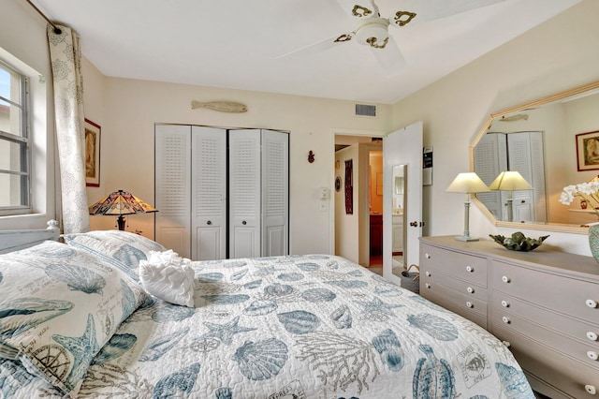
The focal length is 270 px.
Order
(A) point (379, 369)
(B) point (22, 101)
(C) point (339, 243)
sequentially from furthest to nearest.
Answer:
(C) point (339, 243)
(B) point (22, 101)
(A) point (379, 369)

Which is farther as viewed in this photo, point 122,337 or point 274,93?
point 274,93

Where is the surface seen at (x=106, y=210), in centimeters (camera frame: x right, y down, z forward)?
(-161, 9, 224)

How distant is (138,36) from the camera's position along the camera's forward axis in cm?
218

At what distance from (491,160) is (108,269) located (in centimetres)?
285

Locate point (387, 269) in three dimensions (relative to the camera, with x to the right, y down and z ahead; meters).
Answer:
(1.20, 0.95, 3.66)

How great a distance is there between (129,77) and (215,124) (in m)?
1.00

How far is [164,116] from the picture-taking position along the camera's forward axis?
308 centimetres

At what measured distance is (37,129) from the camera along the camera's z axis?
193 cm

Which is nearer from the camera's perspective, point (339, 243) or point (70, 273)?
point (70, 273)

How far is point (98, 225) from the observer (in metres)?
2.79

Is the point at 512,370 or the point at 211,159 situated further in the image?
the point at 211,159

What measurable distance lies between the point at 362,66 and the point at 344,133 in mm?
1078

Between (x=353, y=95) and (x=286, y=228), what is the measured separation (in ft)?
6.24

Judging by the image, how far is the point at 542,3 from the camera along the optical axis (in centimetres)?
178

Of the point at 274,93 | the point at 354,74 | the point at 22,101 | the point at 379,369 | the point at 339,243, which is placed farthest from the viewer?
the point at 339,243

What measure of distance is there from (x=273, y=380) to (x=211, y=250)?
2580 millimetres

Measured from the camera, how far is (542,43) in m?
2.00

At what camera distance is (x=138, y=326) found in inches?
41.4

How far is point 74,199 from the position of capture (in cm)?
207

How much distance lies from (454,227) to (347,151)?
2.60 m

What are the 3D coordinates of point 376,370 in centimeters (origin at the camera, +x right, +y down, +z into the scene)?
(25, 55, 86)

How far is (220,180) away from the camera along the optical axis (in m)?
3.21
